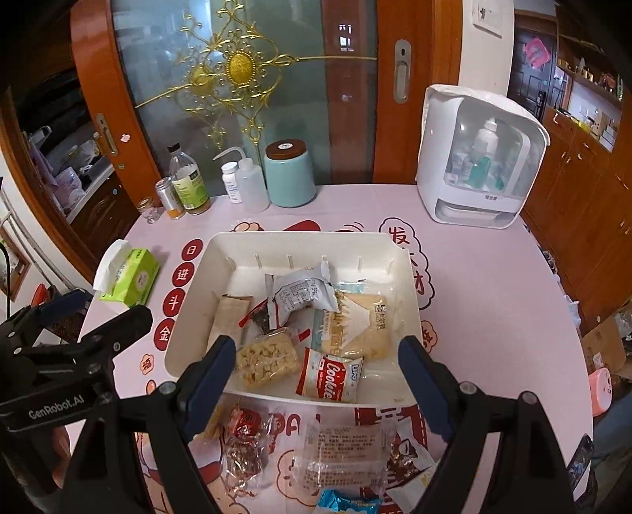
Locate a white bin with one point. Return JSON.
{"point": [198, 312]}
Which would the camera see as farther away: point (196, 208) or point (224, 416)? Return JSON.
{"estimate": "point (196, 208)"}
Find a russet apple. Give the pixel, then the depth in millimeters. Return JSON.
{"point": null, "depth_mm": null}
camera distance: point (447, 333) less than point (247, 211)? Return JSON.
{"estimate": true}
